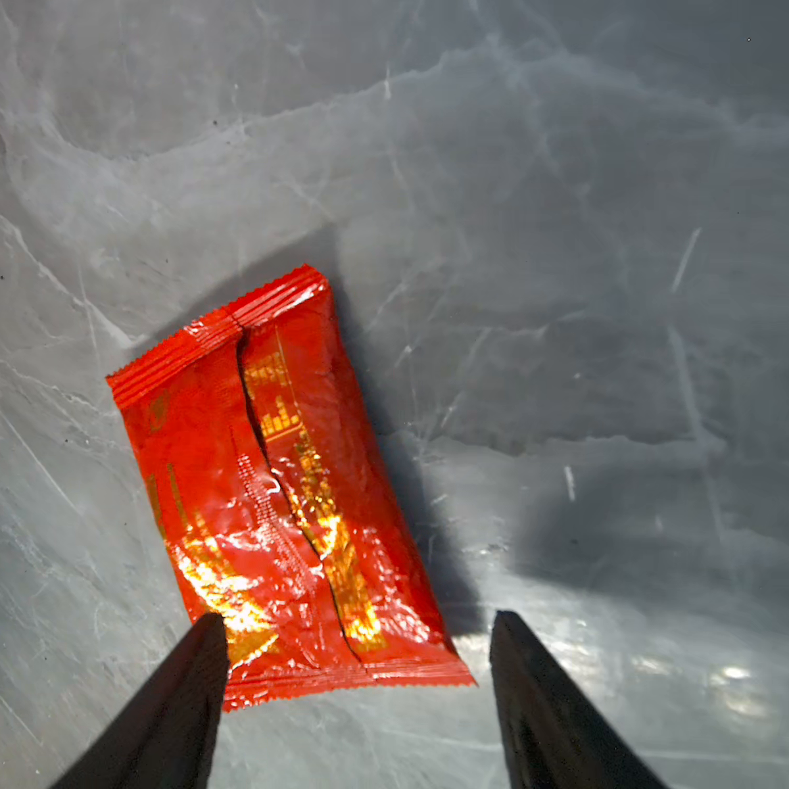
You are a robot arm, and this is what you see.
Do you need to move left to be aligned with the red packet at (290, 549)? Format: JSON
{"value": true}

